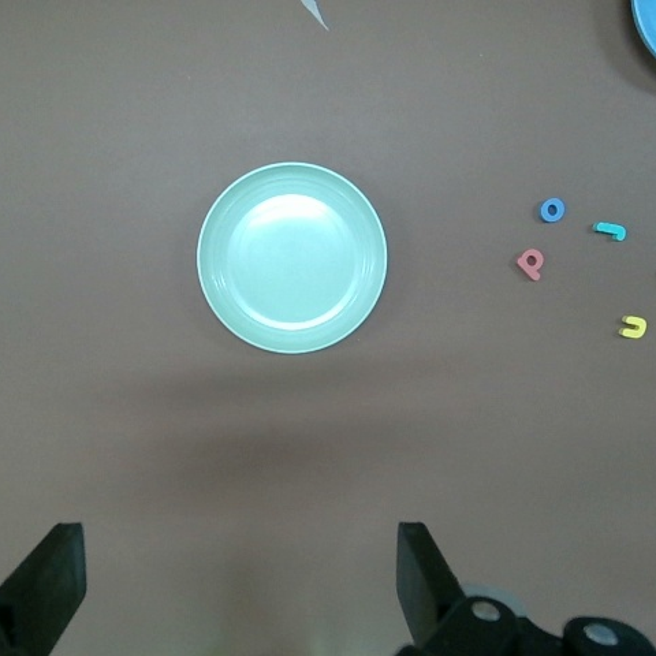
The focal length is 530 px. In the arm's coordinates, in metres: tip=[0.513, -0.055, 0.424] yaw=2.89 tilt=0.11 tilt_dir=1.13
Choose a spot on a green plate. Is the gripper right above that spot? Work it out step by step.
Green plate: pixel (291, 253)
Going straight down, the gripper lands at: (274, 315)
Offset right in the image ≈ 0.020 m
Offset up in the image ≈ 0.066 m
Image right, in the arm's axes = (cos(yaw), sin(yaw)) = (cos(2.89), sin(2.89)) = (-0.969, 0.249)
Image up, in the arm's axes = (-sin(yaw), cos(yaw)) = (-0.249, -0.969)
Move = offset right × image right + offset up × image up = 0.020 × (-0.969, 0.249) + 0.066 × (-0.249, -0.969) = (-0.036, -0.059) m
New position = tip + move = (0.513, -0.055) + (-0.036, -0.059) = (0.477, -0.114) m
Distance to move = √((-0.036)² + (-0.059)²) = 0.069 m
Lined up (within 0.02 m)? 0.069 ≥ 0.02, so no
